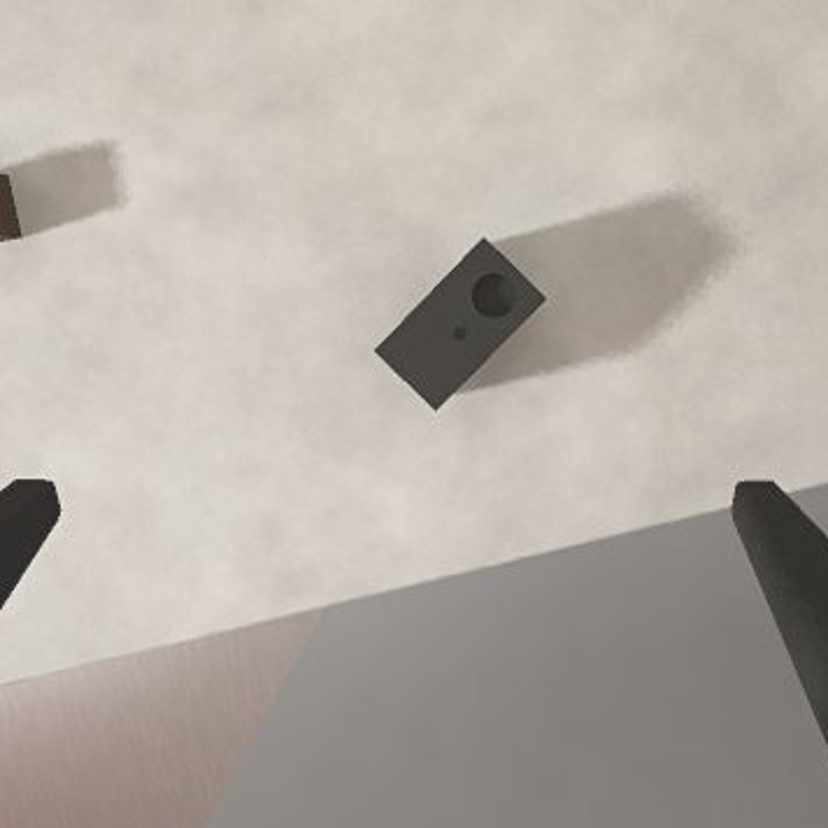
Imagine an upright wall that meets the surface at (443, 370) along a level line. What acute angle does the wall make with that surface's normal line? 0°
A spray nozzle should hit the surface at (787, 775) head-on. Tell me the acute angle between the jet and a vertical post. 90°
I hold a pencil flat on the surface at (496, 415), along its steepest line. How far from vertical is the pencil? 90°
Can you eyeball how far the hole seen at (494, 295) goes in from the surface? 0.006 m
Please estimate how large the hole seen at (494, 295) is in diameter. 0.018 m
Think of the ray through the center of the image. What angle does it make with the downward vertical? 10°
